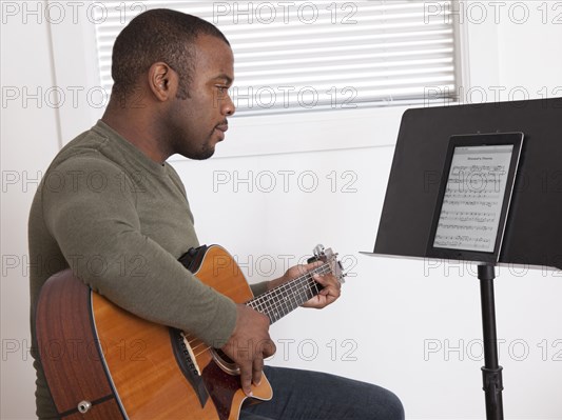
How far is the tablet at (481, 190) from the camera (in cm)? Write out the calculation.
Opposite edges: (488, 133), (462, 260)
Physical span ≈ 23.2 cm
Apparent span = √((488 − 462)² + (260 − 133)²) = 130 px
Focal length ≈ 1460 px
Depth = focal length × physical span / apparent span = 1460 × 23.2 / 130 = 260.6 cm
